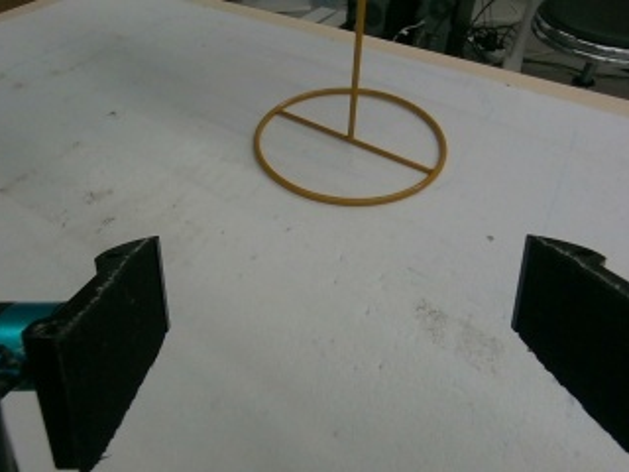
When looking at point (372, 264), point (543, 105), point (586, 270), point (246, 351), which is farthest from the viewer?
point (543, 105)

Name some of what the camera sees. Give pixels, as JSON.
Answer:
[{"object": "wire stand", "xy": [350, 148]}]

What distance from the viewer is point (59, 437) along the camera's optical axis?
0.062m

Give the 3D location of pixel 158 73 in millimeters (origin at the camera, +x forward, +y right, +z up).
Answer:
(439, -164, 170)

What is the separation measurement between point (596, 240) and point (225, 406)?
10.08 inches

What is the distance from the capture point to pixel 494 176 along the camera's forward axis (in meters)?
0.331

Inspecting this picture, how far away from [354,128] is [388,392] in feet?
0.758

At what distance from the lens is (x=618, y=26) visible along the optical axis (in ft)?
2.930

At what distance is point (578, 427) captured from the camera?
0.679 feet

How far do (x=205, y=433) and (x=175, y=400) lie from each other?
0.023m

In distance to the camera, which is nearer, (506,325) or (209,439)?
(209,439)

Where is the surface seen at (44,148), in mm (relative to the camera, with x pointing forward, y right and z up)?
(349, -229, 74)

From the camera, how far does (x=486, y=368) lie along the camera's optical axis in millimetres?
226

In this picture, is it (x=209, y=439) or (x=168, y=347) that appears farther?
(x=168, y=347)

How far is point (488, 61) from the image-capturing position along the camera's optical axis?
176.4cm

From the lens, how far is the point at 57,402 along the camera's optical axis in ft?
0.199

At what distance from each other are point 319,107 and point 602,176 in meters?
0.235

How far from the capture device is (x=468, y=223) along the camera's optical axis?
0.976 ft
